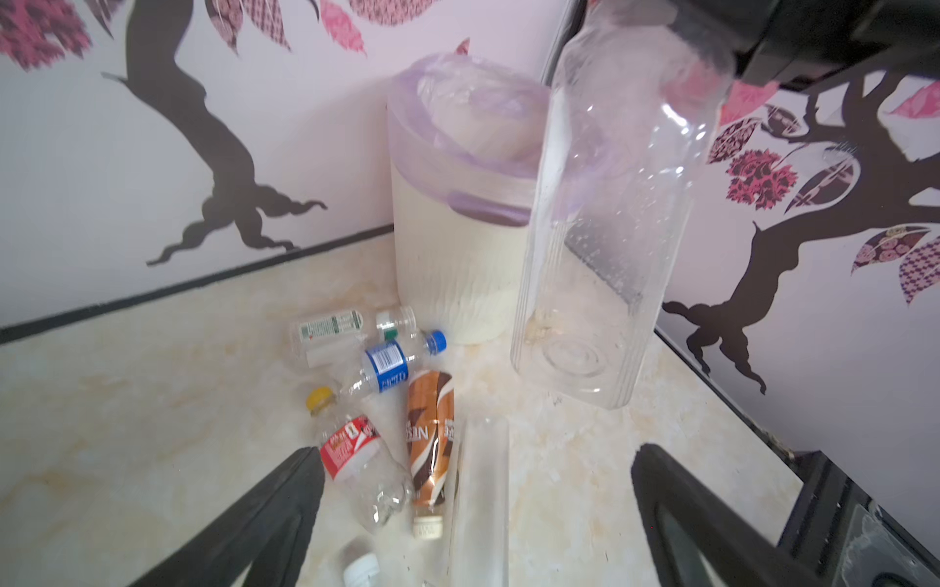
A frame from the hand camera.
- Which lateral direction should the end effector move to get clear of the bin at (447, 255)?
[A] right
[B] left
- A
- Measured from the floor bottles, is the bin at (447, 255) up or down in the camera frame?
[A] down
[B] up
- B
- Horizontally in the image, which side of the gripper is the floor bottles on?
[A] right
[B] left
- B
